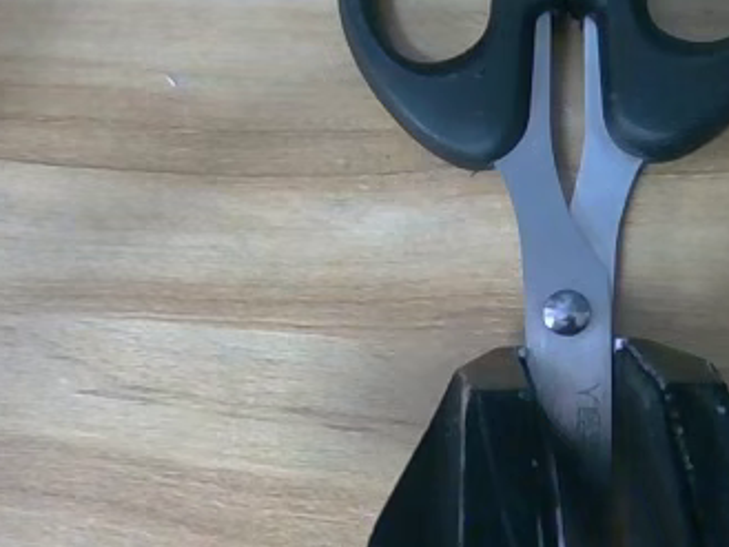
how far the spot at (x=506, y=149) from the spot at (x=391, y=207)
I need it in centimeters. Leave out the unit.
=> 1.9
Find the black scissors and give the pixel.
=> (x=572, y=27)
the spot at (x=40, y=202) or the spot at (x=617, y=426) nearer to camera
=> spot at (x=617, y=426)
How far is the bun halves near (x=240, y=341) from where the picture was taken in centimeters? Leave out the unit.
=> bun halves not found
